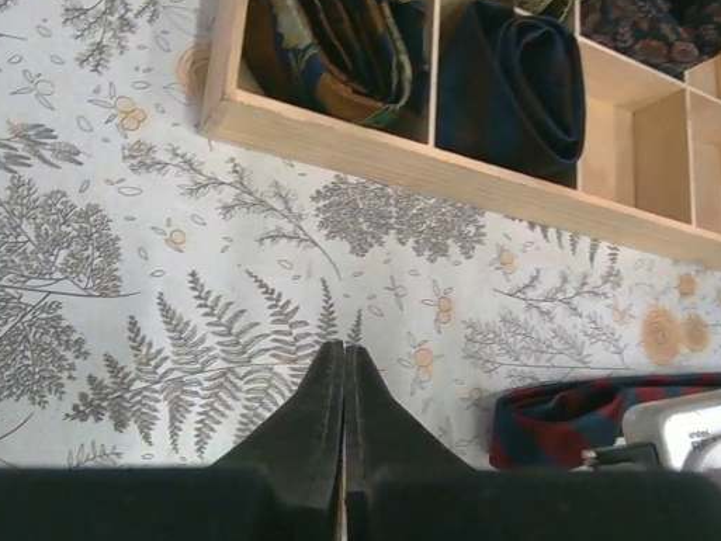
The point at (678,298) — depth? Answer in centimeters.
47.2 cm.
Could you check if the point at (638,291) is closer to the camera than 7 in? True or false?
False.
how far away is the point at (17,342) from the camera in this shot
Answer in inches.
10.4 in.
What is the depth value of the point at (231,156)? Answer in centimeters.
32.6 cm.
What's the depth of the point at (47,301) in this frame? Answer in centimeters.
27.3 cm.
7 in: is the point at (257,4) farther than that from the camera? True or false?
True.
